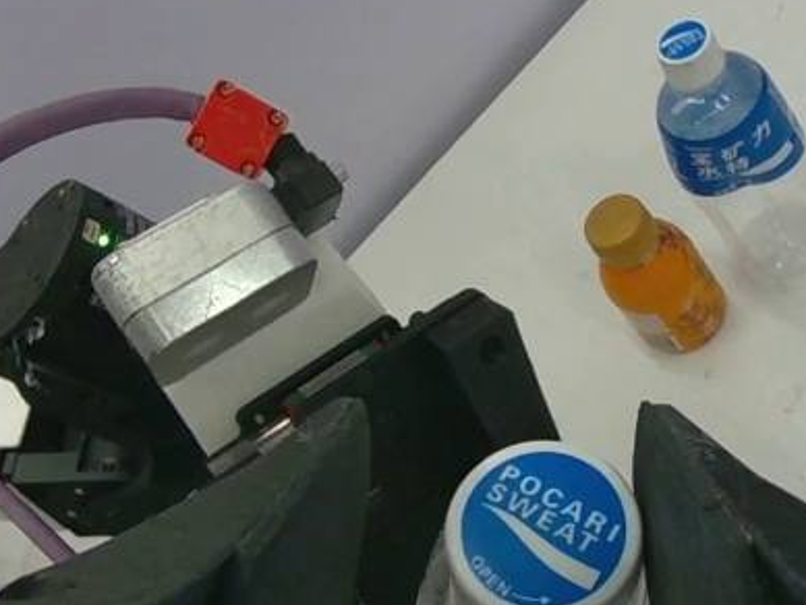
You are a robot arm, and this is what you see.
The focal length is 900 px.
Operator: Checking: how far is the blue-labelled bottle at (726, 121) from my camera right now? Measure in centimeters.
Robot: 47.2
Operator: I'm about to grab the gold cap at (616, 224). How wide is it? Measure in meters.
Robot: 0.043
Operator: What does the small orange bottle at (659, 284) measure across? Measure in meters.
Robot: 0.059
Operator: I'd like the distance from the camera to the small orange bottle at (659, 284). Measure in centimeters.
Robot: 55.3
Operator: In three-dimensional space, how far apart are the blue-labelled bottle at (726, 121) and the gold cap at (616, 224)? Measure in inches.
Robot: 3.7
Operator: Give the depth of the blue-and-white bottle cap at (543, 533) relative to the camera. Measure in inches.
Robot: 5.2
